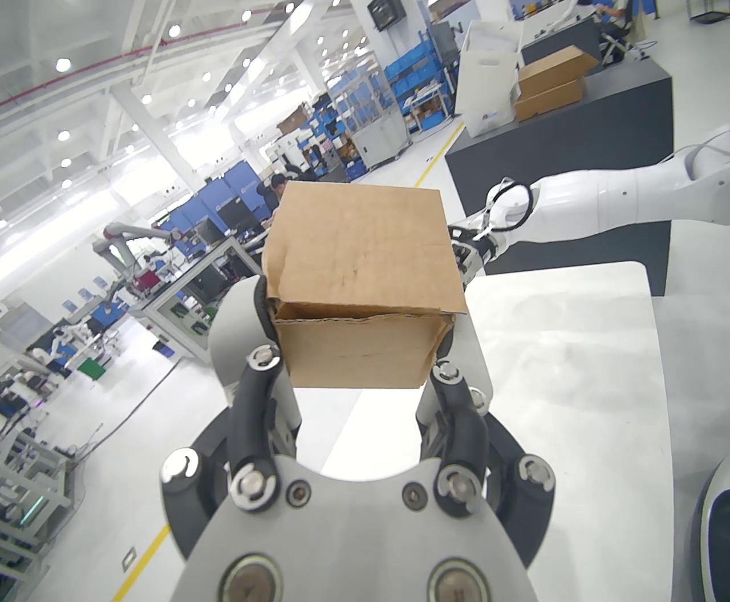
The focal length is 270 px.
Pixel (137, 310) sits 2664 millimeters from the camera.
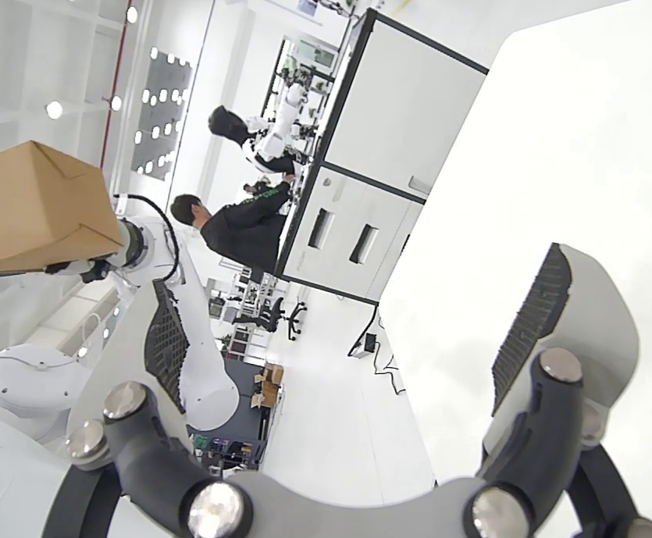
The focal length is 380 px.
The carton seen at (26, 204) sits 279 millimeters from the camera.
